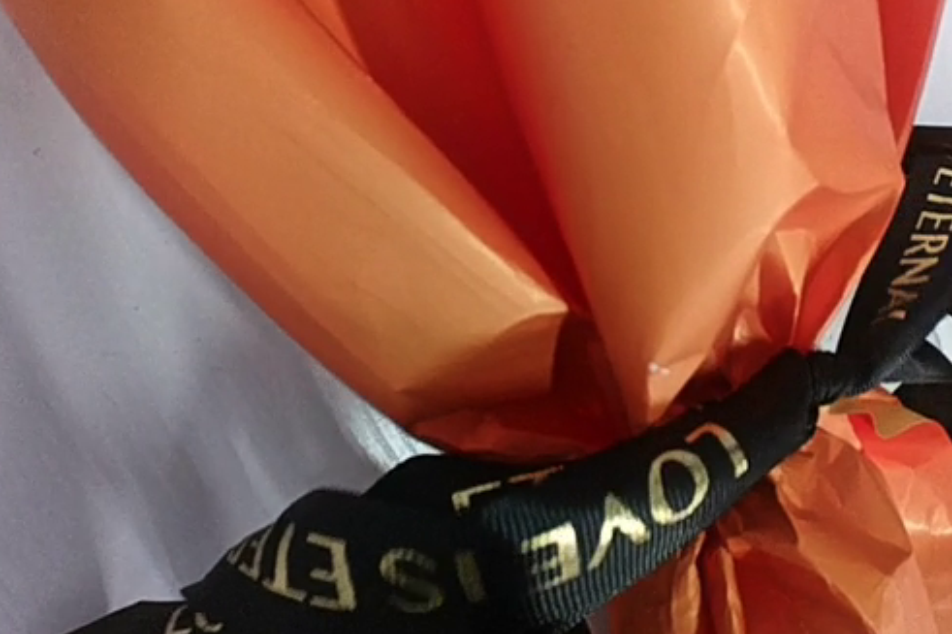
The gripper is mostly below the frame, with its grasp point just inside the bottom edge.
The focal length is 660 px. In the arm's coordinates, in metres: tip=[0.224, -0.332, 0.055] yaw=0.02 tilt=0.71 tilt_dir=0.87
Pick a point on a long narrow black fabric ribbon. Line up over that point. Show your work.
Long narrow black fabric ribbon: pixel (464, 549)
Going straight down, the gripper lands at: (432, 536)
Offset right in the image ≈ -0.023 m, ignoring height (the point only appears right of the landing spot because of the viewpoint)
Offset up in the image ≈ 0.025 m
Image right, in the arm's axes = (cos(yaw), sin(yaw)) = (cos(0.02), sin(0.02)) = (1.000, 0.020)
Image up, in the arm's axes = (-sin(yaw), cos(yaw)) = (-0.020, 1.000)
Move = offset right × image right + offset up × image up = -0.023 × (1.000, 0.020) + 0.025 × (-0.020, 1.000) = (-0.024, 0.025) m
New position = tip + move = (0.224, -0.332) + (-0.024, 0.025) = (0.200, -0.307) m
Distance to move = √((-0.024)² + 0.025²) = 0.035 m
Already lined up (within 0.02 m)? 0.035 ≥ 0.02, so no
